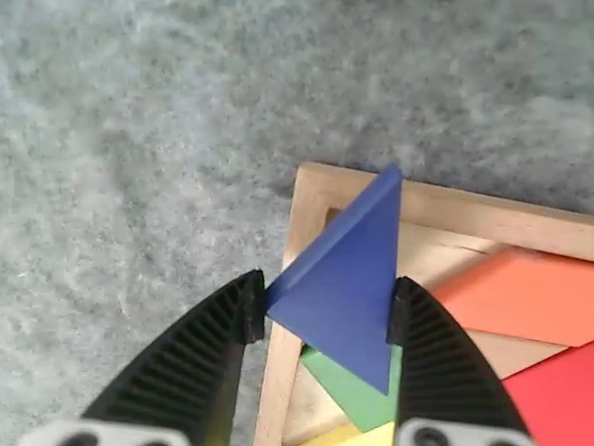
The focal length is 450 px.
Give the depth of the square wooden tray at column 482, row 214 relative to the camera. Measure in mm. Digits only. 121
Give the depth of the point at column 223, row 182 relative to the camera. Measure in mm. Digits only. 138
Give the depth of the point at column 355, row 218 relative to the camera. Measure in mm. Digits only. 111
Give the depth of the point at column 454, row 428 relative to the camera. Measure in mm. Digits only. 75
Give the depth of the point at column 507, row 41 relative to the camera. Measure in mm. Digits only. 112
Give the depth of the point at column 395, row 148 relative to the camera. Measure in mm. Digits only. 126
